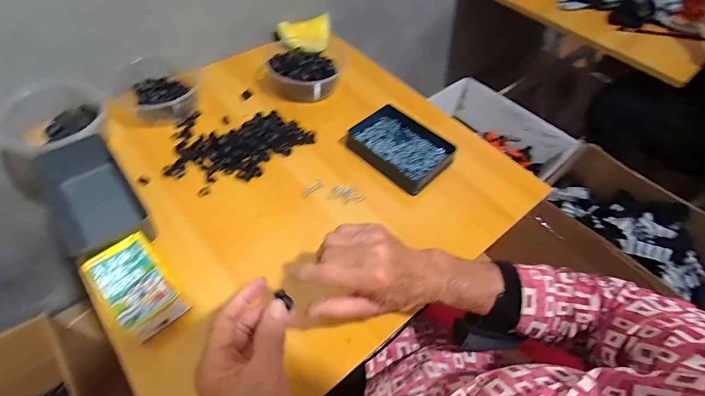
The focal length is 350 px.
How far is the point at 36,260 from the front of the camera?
2.236 ft

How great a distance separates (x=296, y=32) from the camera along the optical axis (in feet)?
2.30

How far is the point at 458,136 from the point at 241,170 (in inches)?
13.60

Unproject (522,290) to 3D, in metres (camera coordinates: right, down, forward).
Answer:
(0.170, 0.093, 0.352)

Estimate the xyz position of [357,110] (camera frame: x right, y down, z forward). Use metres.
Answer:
(0.009, -0.161, 0.647)

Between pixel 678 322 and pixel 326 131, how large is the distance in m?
0.49

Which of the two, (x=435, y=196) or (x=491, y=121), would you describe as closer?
(x=435, y=196)

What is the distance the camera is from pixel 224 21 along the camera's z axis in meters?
0.64

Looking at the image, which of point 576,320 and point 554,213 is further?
point 554,213

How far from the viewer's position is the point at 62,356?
57.2cm

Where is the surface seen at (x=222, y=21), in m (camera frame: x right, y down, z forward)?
(-0.236, -0.321, 0.639)

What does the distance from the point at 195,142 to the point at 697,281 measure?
3.775 ft

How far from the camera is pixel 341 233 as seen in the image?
345 millimetres

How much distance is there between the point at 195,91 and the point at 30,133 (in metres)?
0.25

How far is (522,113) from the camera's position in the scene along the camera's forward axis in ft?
3.40

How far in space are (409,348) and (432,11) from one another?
1.10m

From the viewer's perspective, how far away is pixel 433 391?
0.34 meters

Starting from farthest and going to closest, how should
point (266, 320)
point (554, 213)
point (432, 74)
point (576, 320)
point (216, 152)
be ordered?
point (432, 74) → point (554, 213) → point (216, 152) → point (576, 320) → point (266, 320)

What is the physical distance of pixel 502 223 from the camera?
0.52 metres

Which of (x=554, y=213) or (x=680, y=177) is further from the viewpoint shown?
(x=680, y=177)

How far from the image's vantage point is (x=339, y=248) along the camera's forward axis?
1.058 ft

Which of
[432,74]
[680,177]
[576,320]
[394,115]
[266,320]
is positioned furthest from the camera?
[432,74]

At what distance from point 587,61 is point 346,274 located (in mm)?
1264
